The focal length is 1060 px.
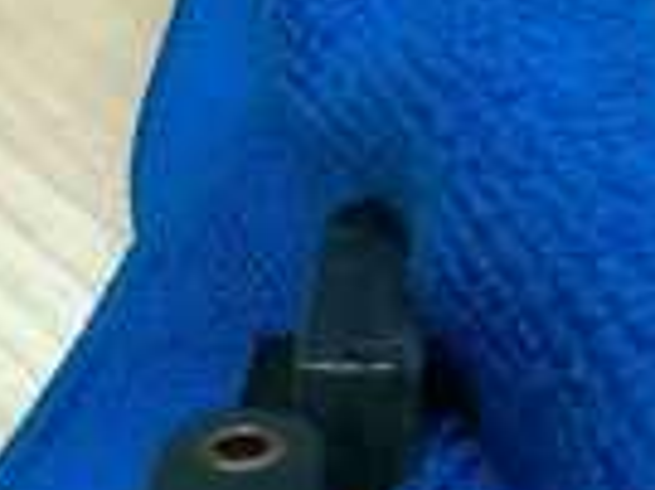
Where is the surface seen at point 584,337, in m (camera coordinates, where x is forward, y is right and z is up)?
(0.072, 0.018, -0.006)

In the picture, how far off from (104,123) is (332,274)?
0.147m

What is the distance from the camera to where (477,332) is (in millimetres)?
79

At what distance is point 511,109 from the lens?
8.2cm

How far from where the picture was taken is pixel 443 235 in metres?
0.083

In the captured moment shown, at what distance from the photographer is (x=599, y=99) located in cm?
8.0

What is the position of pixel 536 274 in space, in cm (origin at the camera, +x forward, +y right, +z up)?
(7.6, 1.5, -0.2)

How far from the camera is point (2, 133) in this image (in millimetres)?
228

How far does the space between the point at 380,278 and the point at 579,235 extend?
0.021 meters

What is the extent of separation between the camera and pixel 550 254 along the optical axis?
0.075 metres

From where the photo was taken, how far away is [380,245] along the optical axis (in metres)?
0.097

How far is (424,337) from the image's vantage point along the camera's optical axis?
84 mm

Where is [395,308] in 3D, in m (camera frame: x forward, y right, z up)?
(0.086, 0.006, -0.005)

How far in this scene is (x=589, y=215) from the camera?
2.96 inches
